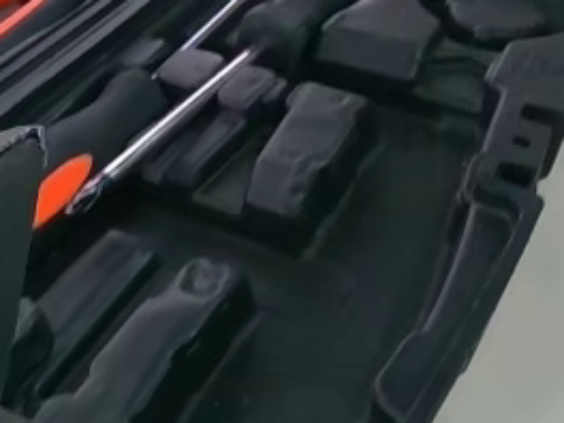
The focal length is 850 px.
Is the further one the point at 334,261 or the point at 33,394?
the point at 334,261

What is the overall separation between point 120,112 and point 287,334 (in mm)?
82

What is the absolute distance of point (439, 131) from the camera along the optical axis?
250 millimetres

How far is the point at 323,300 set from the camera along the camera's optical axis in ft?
0.675

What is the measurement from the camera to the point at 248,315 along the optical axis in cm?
20.1

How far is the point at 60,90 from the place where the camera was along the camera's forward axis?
9.59 inches

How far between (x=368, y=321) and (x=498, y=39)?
0.123 metres

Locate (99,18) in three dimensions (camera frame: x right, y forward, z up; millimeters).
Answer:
(-60, 269, 63)

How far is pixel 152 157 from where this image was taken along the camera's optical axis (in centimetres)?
22.9

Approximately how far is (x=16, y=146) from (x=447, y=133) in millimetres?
176

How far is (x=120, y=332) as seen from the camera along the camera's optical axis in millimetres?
178

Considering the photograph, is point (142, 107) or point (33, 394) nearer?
point (33, 394)

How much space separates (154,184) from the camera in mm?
225

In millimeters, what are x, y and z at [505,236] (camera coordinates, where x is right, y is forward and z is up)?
(51, 197, -5)

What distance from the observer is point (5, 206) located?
0.089 m

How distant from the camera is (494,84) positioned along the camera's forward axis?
0.242 meters

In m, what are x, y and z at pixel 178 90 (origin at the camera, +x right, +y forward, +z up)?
(-0.031, 0.247, 0.036)

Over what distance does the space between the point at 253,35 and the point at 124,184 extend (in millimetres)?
71

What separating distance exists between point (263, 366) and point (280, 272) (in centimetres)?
2.9

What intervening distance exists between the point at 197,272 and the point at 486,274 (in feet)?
0.211
